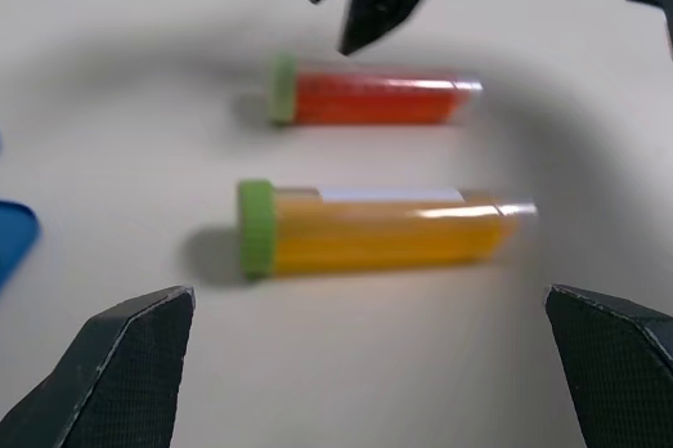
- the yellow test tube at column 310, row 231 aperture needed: 3.1 cm
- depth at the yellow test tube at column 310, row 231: 17.9 cm
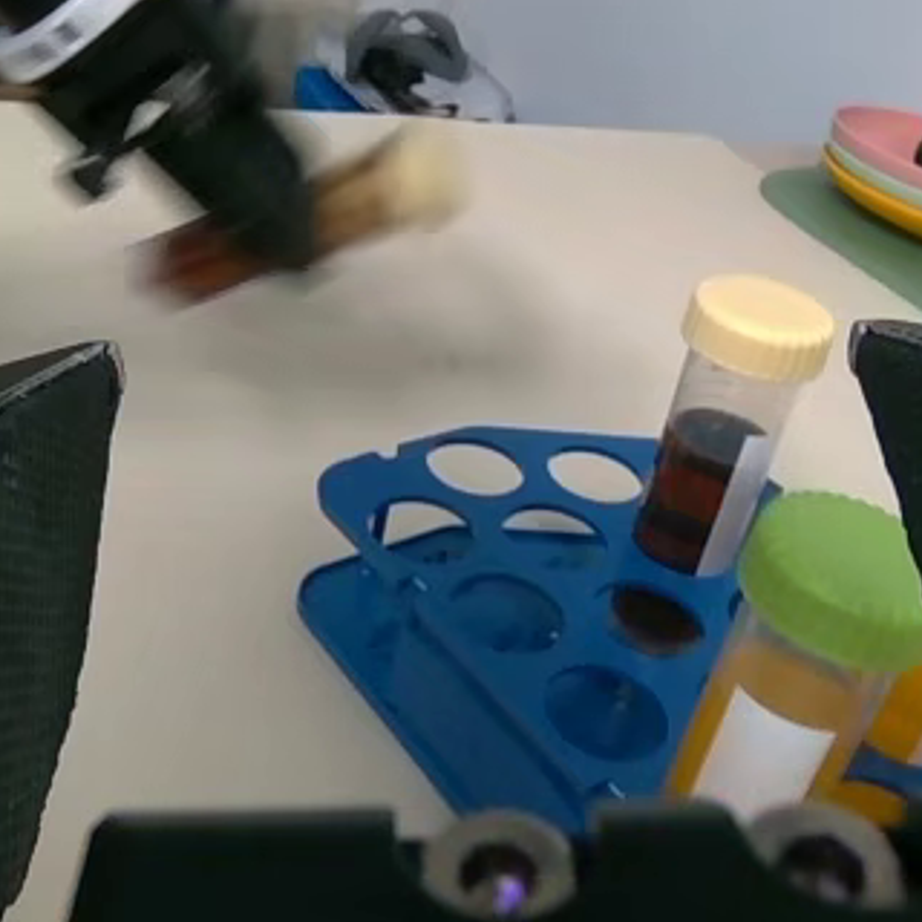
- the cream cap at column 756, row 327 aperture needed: 3.2 cm
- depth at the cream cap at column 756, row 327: 25.8 cm
